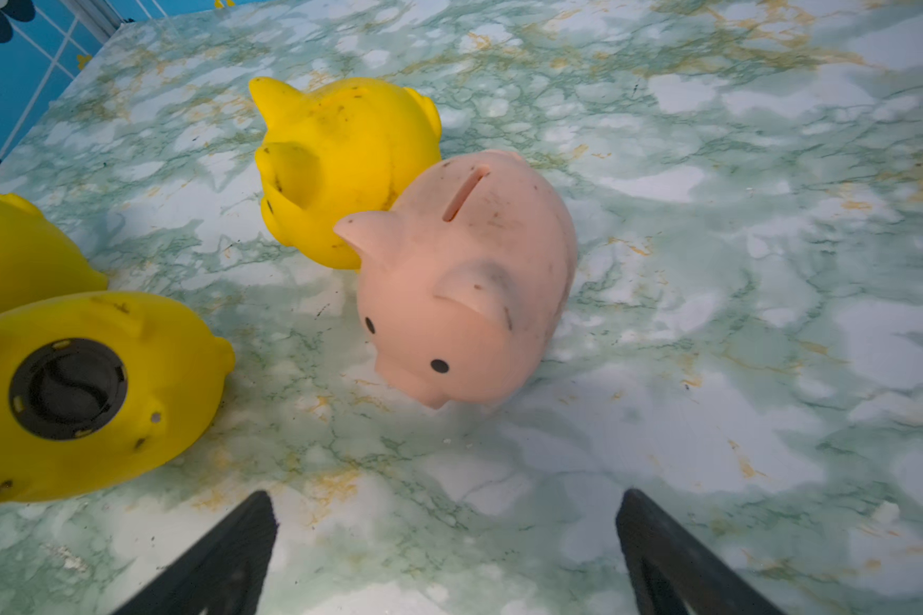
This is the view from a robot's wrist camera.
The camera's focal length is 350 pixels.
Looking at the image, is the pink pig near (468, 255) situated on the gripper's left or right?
Right
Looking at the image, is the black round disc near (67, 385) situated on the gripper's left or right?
Left
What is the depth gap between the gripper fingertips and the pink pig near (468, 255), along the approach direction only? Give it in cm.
6.5 centimeters
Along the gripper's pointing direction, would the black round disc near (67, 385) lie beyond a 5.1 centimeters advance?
Yes
